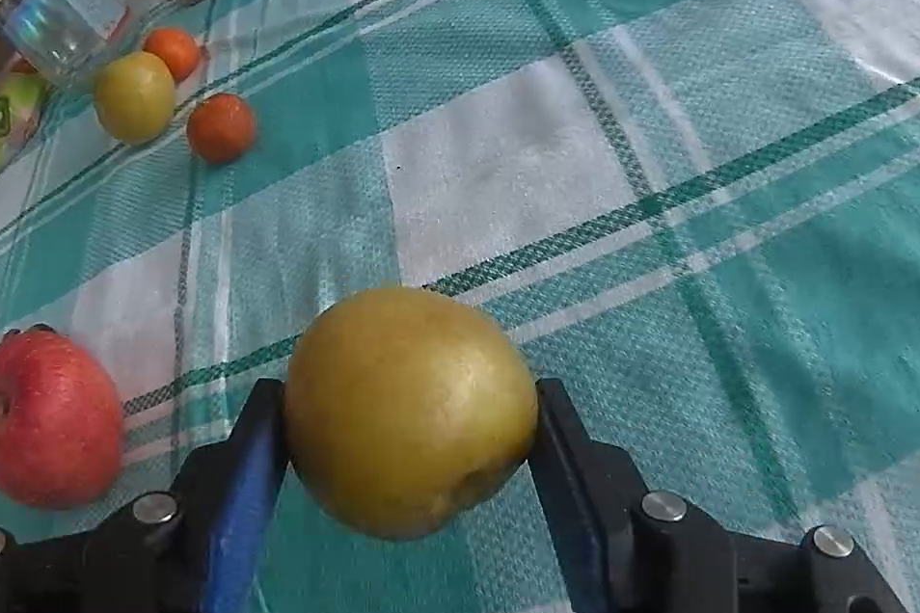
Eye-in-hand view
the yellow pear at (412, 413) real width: 4.6cm
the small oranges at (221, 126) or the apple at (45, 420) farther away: the small oranges
